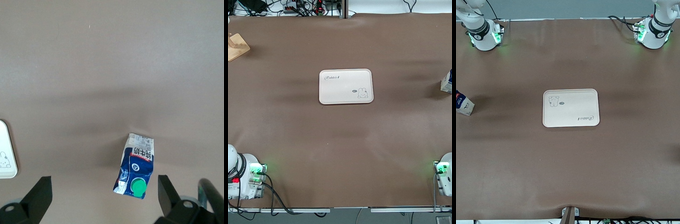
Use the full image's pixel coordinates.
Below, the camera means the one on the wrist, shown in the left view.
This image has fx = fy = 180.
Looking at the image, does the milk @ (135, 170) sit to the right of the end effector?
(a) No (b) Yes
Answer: b
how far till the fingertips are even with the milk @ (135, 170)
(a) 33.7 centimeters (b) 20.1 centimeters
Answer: b
